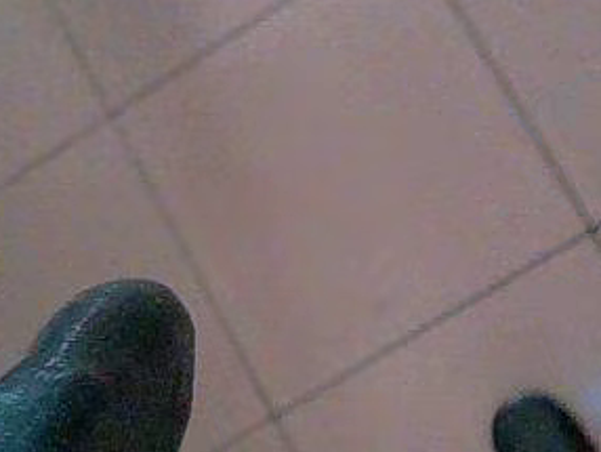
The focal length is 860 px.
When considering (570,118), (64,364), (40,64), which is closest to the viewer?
(64,364)

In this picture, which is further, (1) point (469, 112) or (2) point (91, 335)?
(1) point (469, 112)

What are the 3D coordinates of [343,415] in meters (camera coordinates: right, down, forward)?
(0.035, 0.151, 0.678)

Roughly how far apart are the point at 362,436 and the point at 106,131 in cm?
34.0

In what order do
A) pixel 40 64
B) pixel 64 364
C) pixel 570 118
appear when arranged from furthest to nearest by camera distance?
pixel 40 64 → pixel 570 118 → pixel 64 364

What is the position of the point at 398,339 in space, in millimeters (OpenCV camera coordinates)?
(78, 89, 667)

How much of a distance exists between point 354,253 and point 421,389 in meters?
0.12

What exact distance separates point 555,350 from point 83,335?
23.48 inches

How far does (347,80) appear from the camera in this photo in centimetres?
70.7

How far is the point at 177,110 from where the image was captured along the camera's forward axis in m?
0.75

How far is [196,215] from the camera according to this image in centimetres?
73.3

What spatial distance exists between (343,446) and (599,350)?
0.22 meters

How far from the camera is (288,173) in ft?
2.34

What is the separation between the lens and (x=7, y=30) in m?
0.81

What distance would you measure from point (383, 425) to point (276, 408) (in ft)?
0.29

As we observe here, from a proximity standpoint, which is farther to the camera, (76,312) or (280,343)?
(280,343)

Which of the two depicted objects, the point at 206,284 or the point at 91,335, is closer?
the point at 91,335

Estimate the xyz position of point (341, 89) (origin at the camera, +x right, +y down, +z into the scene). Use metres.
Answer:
(0.035, -0.111, 0.708)

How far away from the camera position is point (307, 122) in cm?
71.4

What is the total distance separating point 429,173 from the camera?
2.224ft

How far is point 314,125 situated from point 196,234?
13.4cm

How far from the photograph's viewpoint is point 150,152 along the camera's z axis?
75.2 centimetres

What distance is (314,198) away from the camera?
2.312ft
